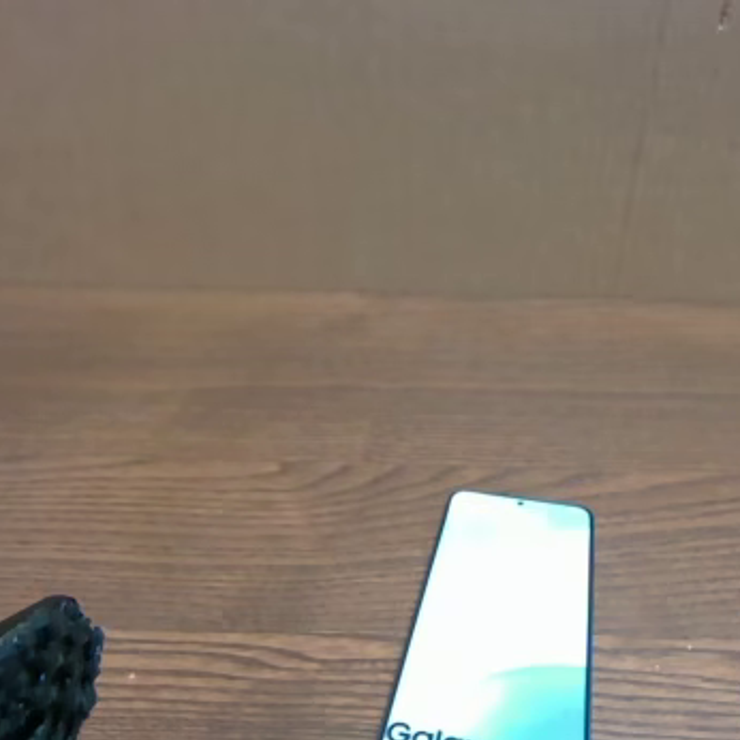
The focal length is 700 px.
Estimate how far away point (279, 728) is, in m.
0.26
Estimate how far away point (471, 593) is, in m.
0.31
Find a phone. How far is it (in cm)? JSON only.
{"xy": [486, 708], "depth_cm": 26.0}
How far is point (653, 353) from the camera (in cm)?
53.4
